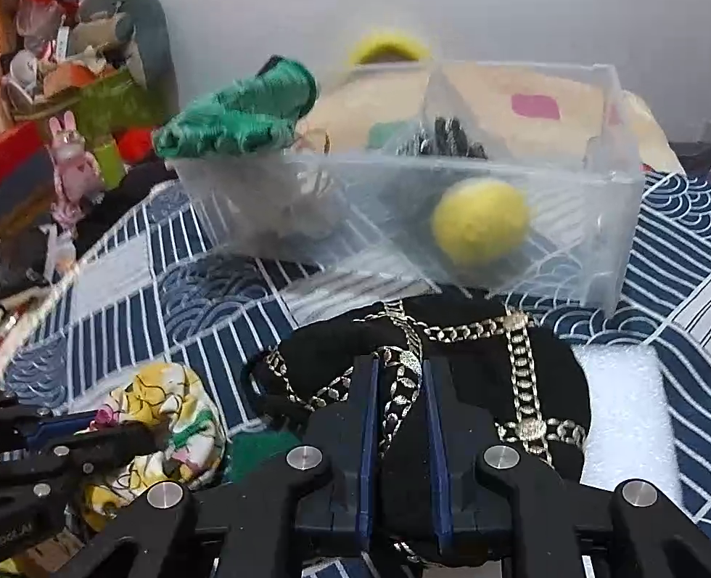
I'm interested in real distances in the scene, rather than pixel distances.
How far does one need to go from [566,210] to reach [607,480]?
10.7 cm

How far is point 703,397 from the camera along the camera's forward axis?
0.145 meters

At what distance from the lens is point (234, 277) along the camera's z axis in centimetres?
27.5

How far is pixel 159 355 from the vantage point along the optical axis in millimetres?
242

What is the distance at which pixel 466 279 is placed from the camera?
0.731ft

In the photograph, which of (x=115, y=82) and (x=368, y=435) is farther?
(x=115, y=82)

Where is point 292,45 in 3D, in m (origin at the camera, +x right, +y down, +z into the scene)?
(-0.252, -0.902, 1.493)

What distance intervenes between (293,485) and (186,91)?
198.3cm

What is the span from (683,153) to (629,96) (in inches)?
30.97

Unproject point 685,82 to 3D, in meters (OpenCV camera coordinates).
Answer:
(1.207, -0.756, 1.194)

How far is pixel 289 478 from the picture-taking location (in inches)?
2.88

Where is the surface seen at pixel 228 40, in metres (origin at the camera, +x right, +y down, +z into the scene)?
(-0.518, -0.961, 1.520)

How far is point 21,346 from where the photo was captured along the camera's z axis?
10.65 inches

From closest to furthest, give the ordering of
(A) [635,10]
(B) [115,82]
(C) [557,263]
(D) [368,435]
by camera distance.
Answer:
(D) [368,435]
(C) [557,263]
(A) [635,10]
(B) [115,82]

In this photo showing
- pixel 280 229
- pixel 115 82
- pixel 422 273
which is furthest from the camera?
pixel 115 82

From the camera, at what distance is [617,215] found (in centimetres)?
15.4

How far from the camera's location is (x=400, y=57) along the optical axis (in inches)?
56.56

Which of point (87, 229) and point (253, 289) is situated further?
point (87, 229)

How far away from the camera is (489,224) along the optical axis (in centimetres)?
19.1

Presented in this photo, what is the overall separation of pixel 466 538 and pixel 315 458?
30 mm

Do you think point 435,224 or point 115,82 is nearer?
point 435,224

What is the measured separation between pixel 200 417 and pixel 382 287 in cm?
11.5

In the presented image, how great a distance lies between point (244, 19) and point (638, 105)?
1410mm
